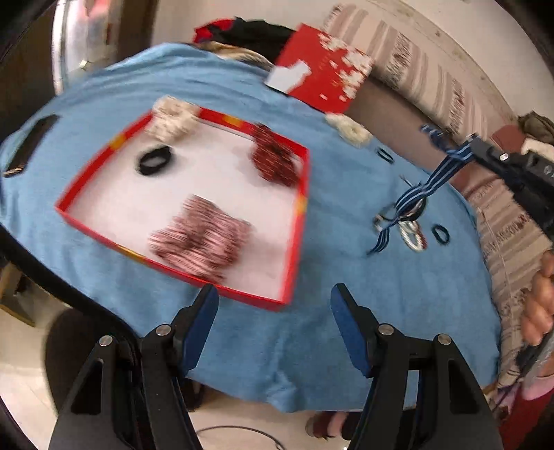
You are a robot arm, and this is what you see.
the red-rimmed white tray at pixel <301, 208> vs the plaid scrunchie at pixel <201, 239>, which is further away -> red-rimmed white tray
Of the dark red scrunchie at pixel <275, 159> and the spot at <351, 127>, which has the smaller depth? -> dark red scrunchie at pixel <275, 159>
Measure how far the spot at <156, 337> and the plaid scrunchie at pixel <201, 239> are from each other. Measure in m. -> 0.122
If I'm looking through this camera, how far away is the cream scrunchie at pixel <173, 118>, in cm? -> 24.8
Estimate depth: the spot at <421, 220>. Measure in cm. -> 41.0
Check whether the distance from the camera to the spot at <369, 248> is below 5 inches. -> no
